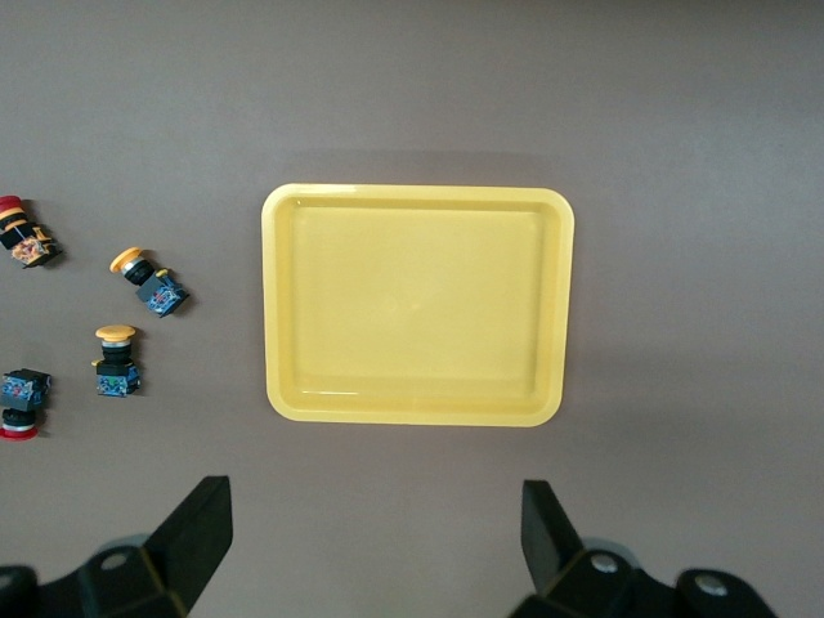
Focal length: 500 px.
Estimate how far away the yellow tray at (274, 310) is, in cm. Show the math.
True size ~ 33.2 cm
Opposite edges: (264, 302), (568, 308)
Apparent size = sqrt((568 - 264)**2 + (308 - 302)**2) = 304 px
Depth = focal length * true size / apparent size = 500 * 33.2 / 304 = 54.6 cm
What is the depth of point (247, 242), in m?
0.565
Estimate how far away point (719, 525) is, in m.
0.608
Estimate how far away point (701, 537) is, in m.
0.611
